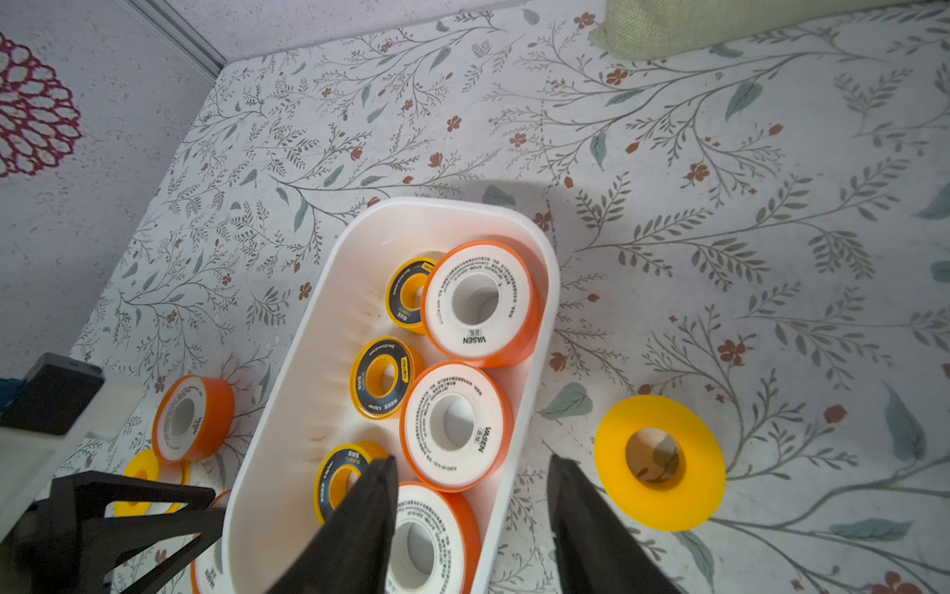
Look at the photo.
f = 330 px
How much should the claw move across and up or down to aim at the plain yellow spool at (671, 506), in centimetres? Use a full sentence.
Answer:
In the plane normal to the approach direction, the tool must move to align with the plain yellow spool at (671, 506) by 9.6 cm right and 7.0 cm down.
Before grasping the orange spool at (196, 409), does the gripper need to go left? Reply YES or NO.
Answer:
YES
How far is the plain yellow spool at (671, 506) from me, looking through this camera, in centimetres? Use a full sentence.
Answer:
The depth of the plain yellow spool at (671, 506) is 16.0 cm.
What's the remaining forward stroke to the orange spool at (196, 409), in centimetres? Use a full sentence.
Answer:
The forward distance from the fingertips along the gripper's axis to the orange spool at (196, 409) is 16.3 cm.
